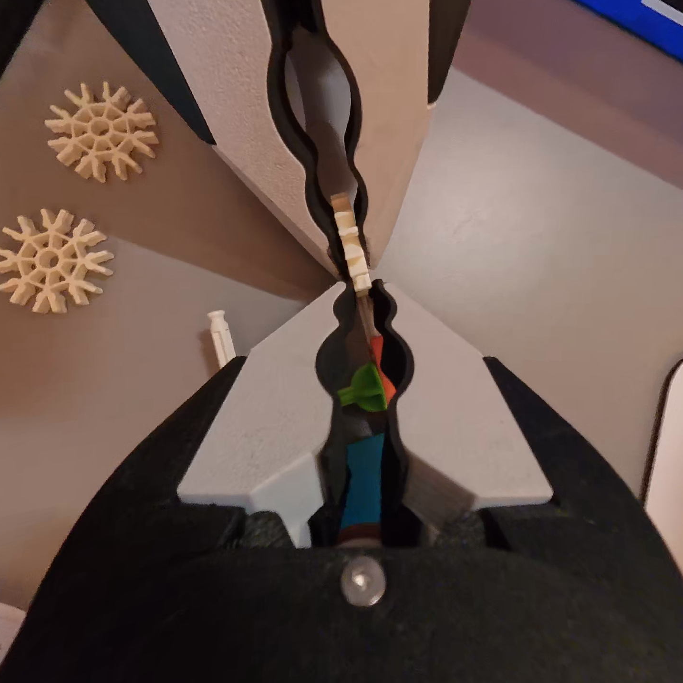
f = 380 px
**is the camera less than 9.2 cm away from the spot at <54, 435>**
no

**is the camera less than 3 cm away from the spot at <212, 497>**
no

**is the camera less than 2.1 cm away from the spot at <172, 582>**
no

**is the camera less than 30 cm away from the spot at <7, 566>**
yes

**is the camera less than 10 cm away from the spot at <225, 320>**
no

